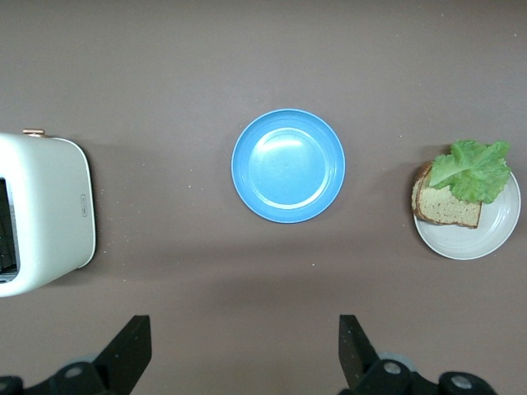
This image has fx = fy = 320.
> So in this frame, is the blue plate at (288, 164) off to the left or the right of the gripper?
(1) right
(2) left
1
> The blue plate at (288, 164) is the destination. Which way should the white toaster be pushed: left or right?
(1) right
(2) left
1
